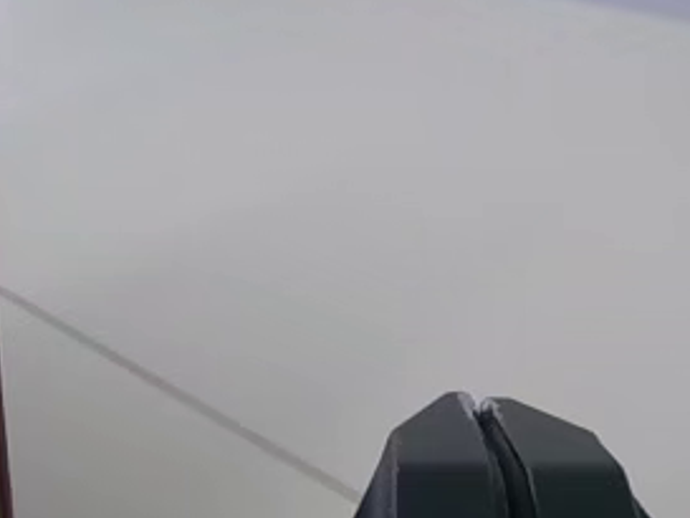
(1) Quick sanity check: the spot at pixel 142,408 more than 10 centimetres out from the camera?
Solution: yes
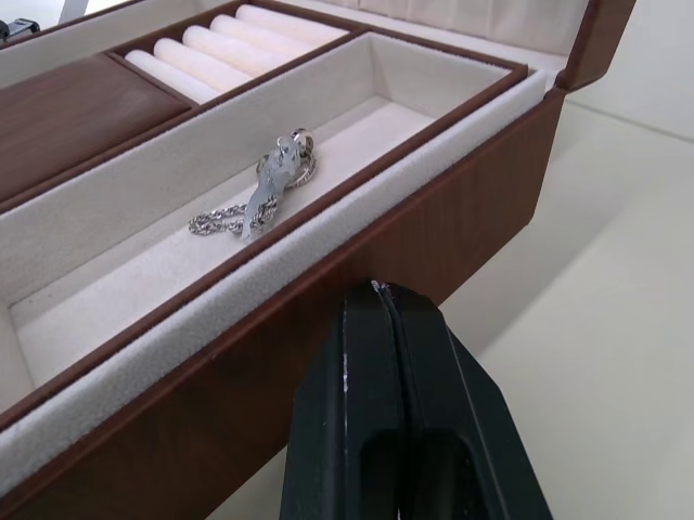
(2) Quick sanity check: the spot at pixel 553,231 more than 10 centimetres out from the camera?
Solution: yes
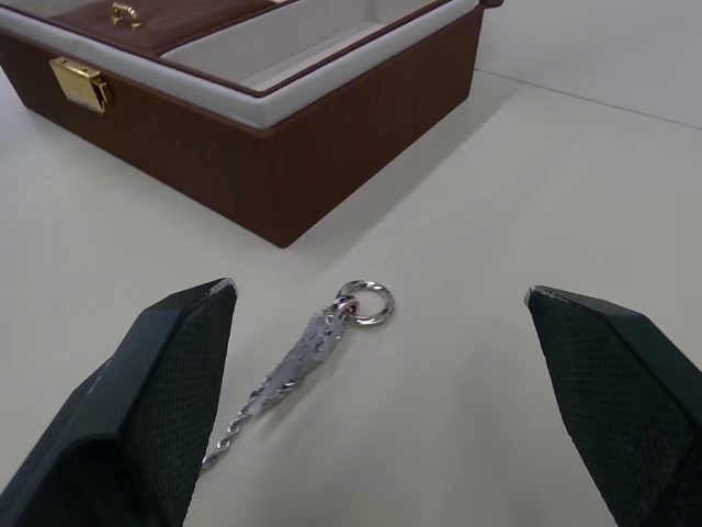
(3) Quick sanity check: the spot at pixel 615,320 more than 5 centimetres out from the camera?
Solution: yes
